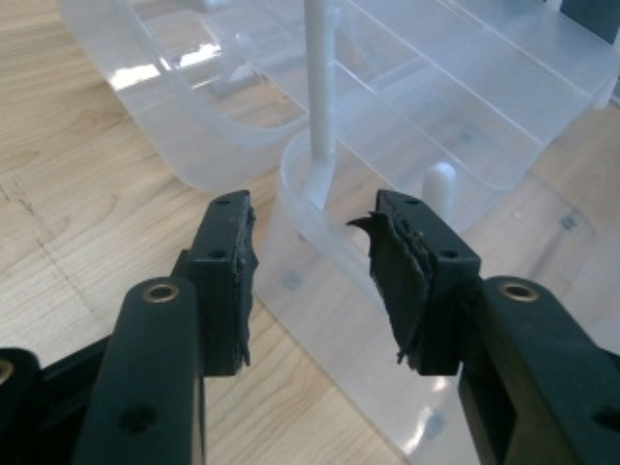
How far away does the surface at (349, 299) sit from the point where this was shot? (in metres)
The depth is 0.280 metres.
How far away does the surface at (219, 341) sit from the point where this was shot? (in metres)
The depth is 0.084 metres.
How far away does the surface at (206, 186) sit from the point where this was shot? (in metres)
The depth is 0.290 metres.
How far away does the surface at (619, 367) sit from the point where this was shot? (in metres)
The depth is 0.070 metres.
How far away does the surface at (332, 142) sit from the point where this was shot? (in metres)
The depth is 0.173 metres.
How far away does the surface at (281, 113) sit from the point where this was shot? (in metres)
The depth is 0.361 metres.
